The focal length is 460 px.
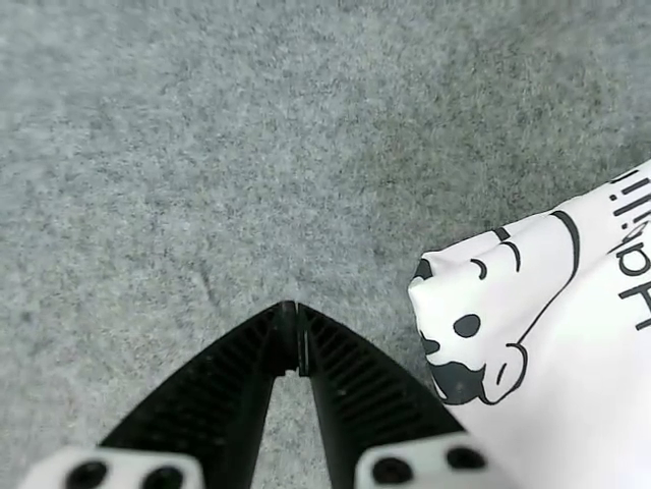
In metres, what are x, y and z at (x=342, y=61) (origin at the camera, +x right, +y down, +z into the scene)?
(0.012, -0.076, 0.199)

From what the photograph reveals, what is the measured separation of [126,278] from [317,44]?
13.1 centimetres

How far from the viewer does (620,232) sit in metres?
0.189

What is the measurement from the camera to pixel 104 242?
20.2 centimetres

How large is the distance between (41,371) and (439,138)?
0.666ft

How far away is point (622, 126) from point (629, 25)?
1.72 inches

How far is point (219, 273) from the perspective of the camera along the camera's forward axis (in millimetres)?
204

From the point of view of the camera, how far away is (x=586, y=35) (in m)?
0.200

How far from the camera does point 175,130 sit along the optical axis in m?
0.200

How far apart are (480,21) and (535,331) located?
0.436ft

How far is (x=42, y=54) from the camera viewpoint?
198 mm

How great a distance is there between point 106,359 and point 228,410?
13.8 centimetres

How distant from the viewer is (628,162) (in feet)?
0.668

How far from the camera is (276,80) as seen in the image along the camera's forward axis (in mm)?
200

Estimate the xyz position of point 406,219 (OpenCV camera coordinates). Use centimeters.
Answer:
(4.1, -0.8, 20.4)

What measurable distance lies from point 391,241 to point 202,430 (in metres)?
0.136

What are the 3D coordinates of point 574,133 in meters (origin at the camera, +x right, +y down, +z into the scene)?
(0.113, -0.045, 0.202)

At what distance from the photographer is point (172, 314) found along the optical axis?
8.05 inches
